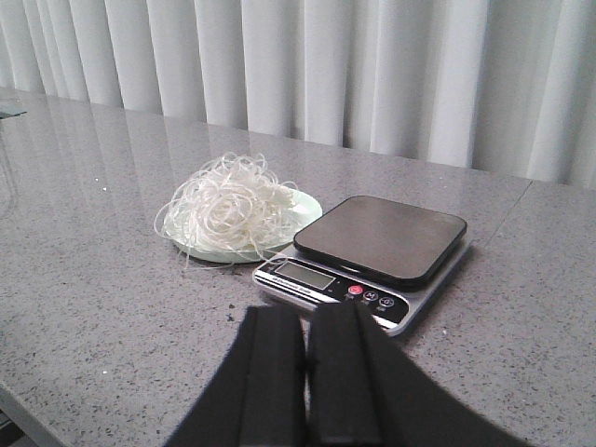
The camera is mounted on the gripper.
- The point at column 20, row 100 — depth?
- Around 1.371 meters
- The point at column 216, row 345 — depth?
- Around 0.375 meters
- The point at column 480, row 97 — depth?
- Around 0.716 meters
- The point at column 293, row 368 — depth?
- Around 0.084 meters
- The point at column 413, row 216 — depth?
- Around 0.501 meters
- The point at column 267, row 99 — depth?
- Around 0.949 meters
